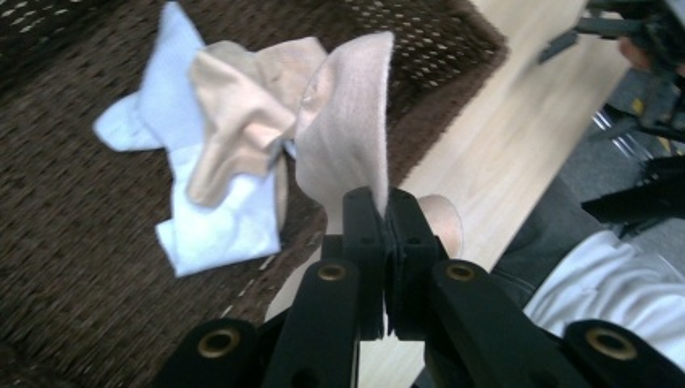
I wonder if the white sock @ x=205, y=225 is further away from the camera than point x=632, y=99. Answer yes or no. No.
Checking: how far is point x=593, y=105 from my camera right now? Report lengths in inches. Depth: 16.9 in.
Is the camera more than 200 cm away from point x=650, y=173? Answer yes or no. No.
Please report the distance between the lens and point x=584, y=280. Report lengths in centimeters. It's roughly 43.7 cm from the lens.
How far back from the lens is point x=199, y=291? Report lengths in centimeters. About 28.5 cm from the camera.
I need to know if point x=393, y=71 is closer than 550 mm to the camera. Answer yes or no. Yes.
